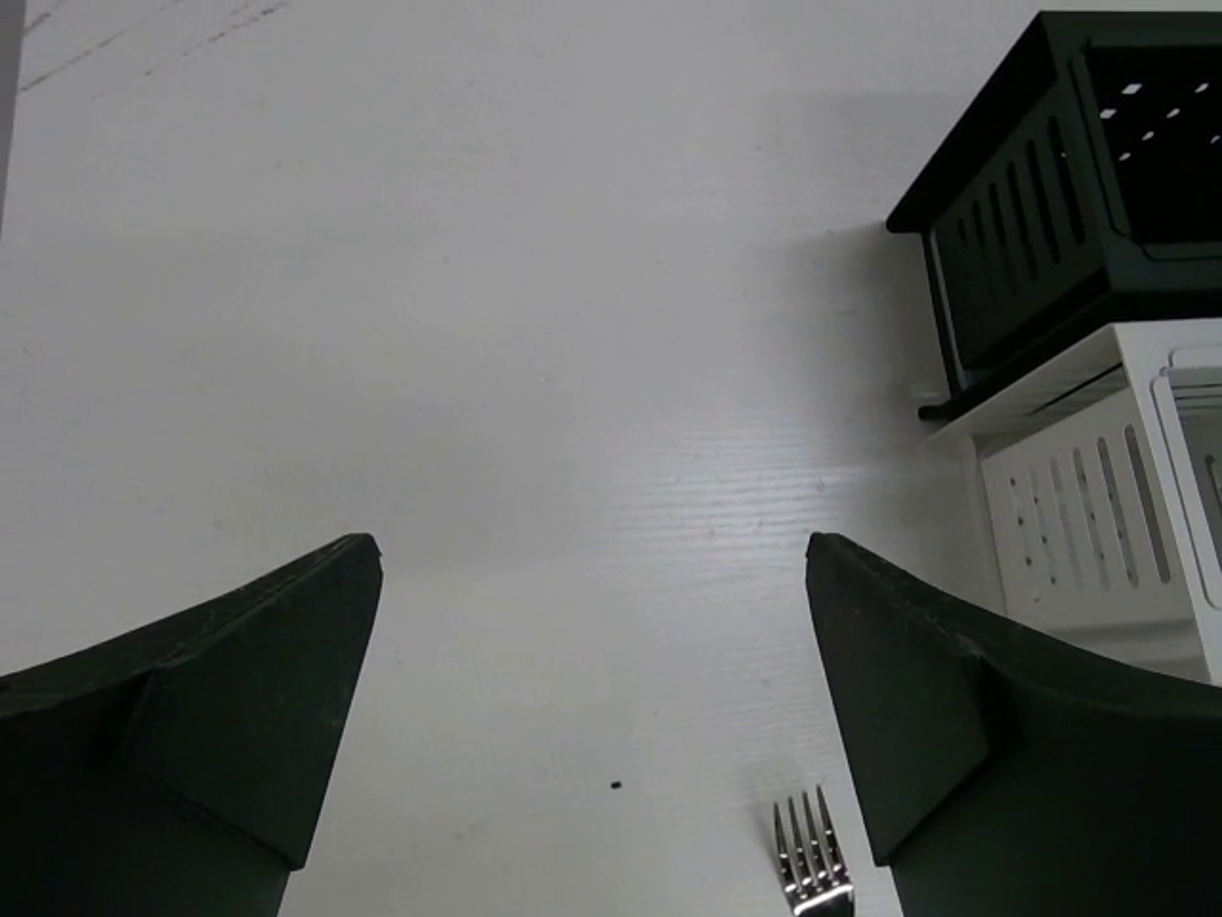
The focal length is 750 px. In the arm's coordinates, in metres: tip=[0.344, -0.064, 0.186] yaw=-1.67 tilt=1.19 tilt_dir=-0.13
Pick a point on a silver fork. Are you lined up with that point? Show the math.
Silver fork: at (812, 864)
Going straight down, the gripper lands at: (575, 629)
Error right in the picture ≈ 0.096 m
Error up in the picture ≈ -0.094 m
Picture right, in the arm's axes = (cos(yaw), sin(yaw)) = (cos(-1.67), sin(-1.67)) = (-0.099, -0.995)
Picture up, in the arm's axes = (-sin(yaw), cos(yaw)) = (0.995, -0.099)
Move = error right × picture right + error up × picture up = 0.096 × (-0.099, -0.995) + (-0.094) × (0.995, -0.099) = (-0.103, -0.086) m
Target = tip + move = (0.344, -0.064) + (-0.103, -0.086) = (0.241, -0.150) m
Distance to move = √((-0.103)² + (-0.086)²) = 0.134 m
Lined up (within 0.02 m)? 0.134 ≥ 0.02, so no
